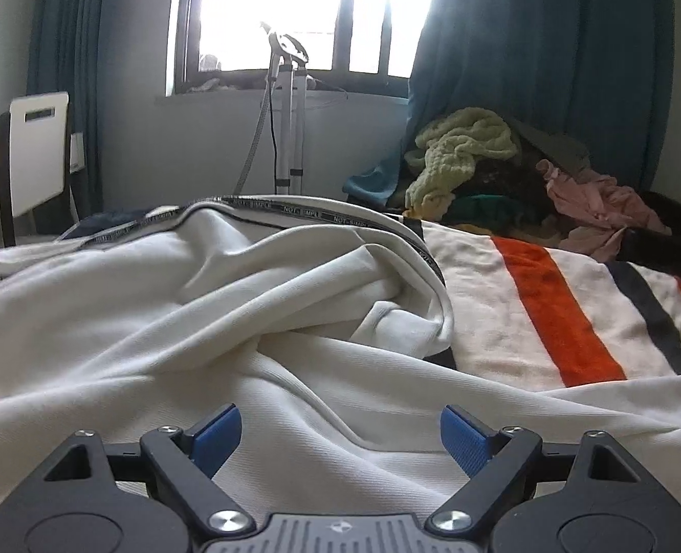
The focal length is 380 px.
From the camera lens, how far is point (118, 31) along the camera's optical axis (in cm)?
125.7

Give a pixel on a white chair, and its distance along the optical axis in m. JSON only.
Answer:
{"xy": [37, 152], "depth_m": 0.869}

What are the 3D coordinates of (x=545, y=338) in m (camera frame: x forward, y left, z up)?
(0.390, -0.234, -0.067)

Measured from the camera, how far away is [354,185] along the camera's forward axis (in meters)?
1.410

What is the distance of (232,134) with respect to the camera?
152.2cm

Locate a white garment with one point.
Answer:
(175,310)

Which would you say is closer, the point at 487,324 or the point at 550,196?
the point at 487,324

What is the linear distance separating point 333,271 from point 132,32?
1738mm

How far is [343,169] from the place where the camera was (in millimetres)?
1570

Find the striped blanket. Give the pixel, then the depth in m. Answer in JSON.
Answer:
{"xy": [558, 310], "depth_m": 0.441}

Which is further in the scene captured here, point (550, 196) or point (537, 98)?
point (537, 98)

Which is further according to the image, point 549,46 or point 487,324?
point 549,46

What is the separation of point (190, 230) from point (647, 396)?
0.516m

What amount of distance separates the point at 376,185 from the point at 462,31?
770 millimetres

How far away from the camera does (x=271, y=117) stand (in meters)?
1.407

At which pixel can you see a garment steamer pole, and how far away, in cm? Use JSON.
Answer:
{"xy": [287, 116], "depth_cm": 142.2}

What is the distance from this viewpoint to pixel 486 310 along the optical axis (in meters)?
0.430

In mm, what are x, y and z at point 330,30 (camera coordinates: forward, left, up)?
(1487, 48, 1125)

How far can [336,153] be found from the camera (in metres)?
1.551

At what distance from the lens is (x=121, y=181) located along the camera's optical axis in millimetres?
1541

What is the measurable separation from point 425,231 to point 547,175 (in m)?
0.909
